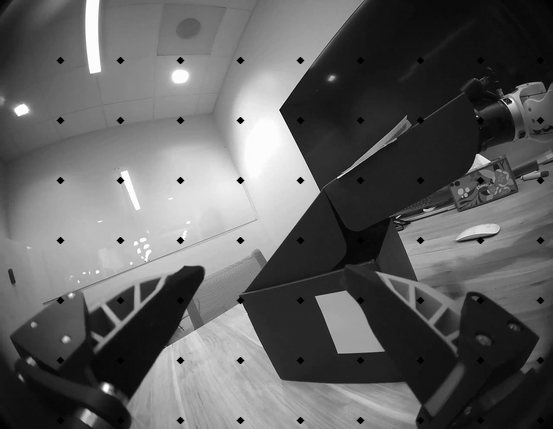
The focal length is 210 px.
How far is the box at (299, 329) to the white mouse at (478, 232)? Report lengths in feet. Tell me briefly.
Around 1.6 ft.
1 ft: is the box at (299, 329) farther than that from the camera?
No.
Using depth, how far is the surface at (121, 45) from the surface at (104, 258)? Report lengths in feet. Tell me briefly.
Approximately 7.0 ft.
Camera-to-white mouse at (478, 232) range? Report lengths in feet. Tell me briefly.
Looks like 1.4 ft.
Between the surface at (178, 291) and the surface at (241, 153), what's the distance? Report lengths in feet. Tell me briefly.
9.3 ft or so.
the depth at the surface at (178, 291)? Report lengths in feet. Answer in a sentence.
It's roughly 0.3 ft from the lens.
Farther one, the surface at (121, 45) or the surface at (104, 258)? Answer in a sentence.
The surface at (104, 258) is more distant.
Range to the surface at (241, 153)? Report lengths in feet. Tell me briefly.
Around 9.1 ft.
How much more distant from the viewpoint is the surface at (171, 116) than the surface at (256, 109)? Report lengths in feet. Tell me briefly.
1.8 ft more distance.
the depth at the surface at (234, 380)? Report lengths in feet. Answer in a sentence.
I'd say 1.1 ft.
